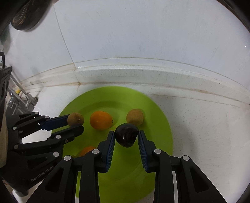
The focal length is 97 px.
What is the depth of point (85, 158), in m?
0.063
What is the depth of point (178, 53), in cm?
15.0
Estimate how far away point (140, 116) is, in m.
0.146
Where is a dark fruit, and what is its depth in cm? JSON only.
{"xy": [126, 135], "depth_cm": 10.5}
